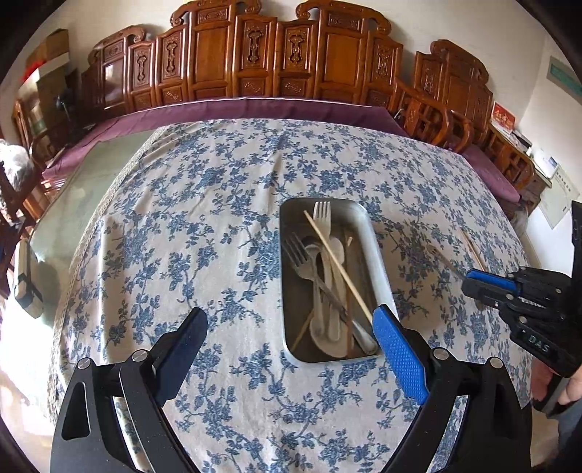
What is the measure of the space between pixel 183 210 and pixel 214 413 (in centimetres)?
30.7

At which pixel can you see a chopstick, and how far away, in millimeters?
(337,264), 270 millimeters

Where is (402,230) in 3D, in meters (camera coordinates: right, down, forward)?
(0.192, -0.029, 0.352)

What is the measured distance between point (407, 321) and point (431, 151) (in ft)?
1.933

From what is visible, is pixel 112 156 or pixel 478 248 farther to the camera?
pixel 112 156

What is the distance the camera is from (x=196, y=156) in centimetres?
43.6

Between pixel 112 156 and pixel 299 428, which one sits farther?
pixel 112 156

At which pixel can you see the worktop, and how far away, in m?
[204, 203], 0.353 m

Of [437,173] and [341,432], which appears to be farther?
[437,173]

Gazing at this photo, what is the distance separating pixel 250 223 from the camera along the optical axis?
333 mm

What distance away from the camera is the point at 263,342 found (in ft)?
0.780

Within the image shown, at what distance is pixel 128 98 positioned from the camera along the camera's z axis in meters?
0.881

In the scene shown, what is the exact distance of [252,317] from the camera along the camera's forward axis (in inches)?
10.00

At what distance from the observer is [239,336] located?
24.0 cm

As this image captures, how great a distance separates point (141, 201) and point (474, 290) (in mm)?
501

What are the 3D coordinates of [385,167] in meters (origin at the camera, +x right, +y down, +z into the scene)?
(0.219, -0.185, 0.461)

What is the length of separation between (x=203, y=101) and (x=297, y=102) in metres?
0.494

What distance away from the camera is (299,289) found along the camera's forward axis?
0.265 metres

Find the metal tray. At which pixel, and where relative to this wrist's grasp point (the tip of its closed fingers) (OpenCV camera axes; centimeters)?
(378,262), offset (10.6, -1.7, 12.4)

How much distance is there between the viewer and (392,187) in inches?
16.52
